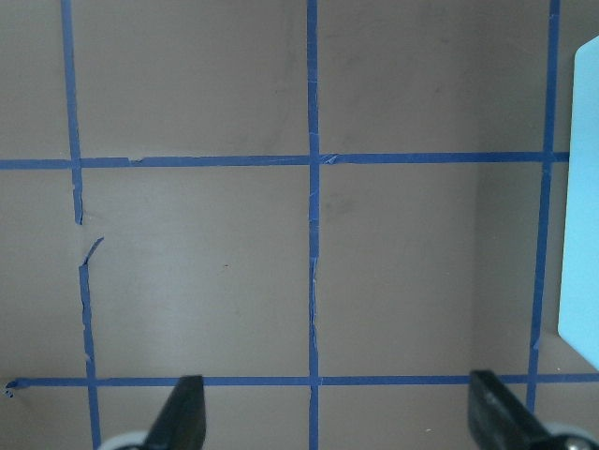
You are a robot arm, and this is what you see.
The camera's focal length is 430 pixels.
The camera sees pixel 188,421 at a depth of 13 centimetres.
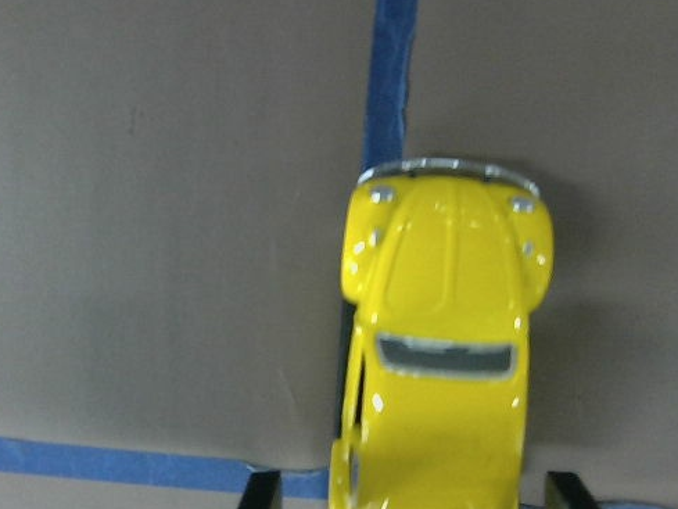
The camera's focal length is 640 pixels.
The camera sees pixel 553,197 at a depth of 16 centimetres.
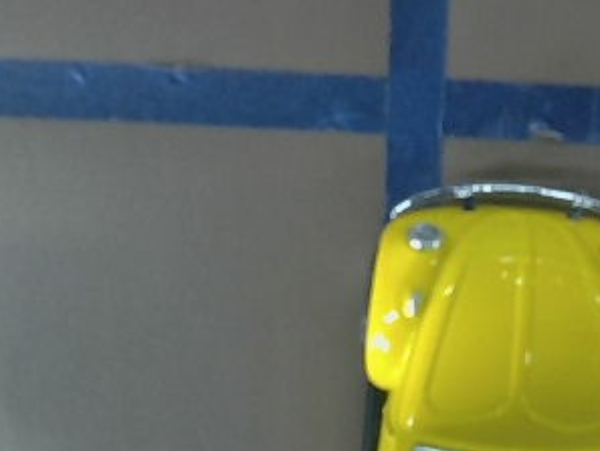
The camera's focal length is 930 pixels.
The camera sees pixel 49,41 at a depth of 17 centimetres.
